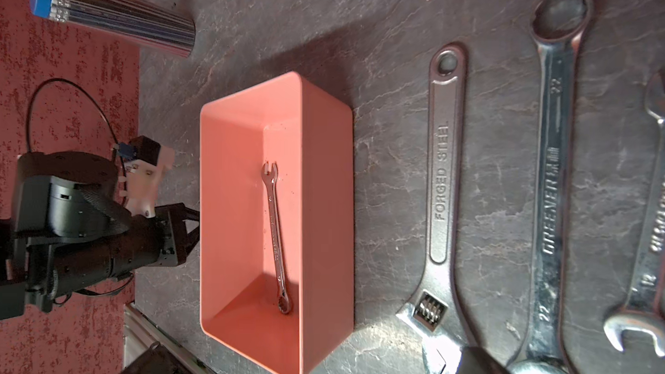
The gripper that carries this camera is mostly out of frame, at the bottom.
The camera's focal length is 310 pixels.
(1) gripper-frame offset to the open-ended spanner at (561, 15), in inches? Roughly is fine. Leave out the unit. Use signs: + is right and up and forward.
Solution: 6, 4, 7
